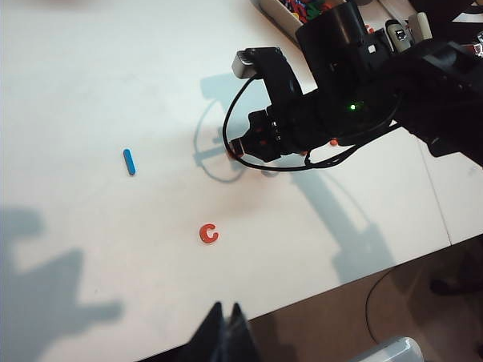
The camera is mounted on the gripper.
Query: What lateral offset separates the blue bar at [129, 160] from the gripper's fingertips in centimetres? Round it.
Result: 15cm to the left
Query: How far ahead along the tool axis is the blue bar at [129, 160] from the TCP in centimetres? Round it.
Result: 32cm
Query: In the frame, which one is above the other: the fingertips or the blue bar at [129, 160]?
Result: the blue bar at [129, 160]
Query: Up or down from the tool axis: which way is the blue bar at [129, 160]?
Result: down
